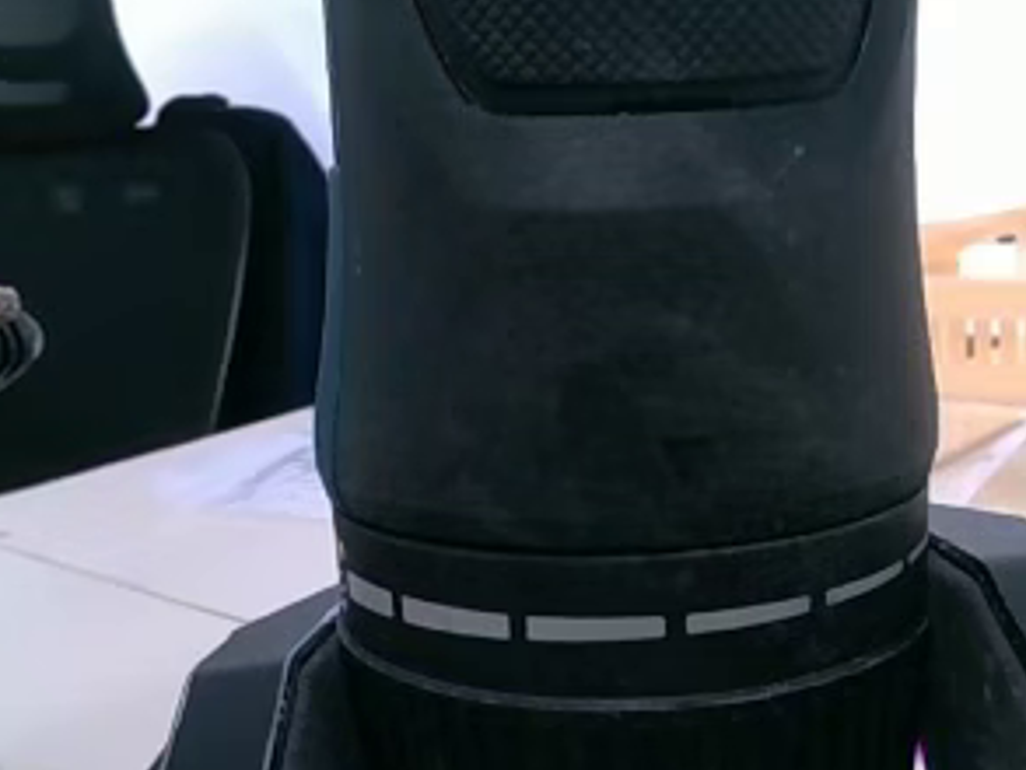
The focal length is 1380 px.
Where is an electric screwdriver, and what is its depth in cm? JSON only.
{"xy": [628, 383], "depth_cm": 7.1}
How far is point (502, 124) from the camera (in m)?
0.07
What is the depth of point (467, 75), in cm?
6.9
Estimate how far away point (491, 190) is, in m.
0.07
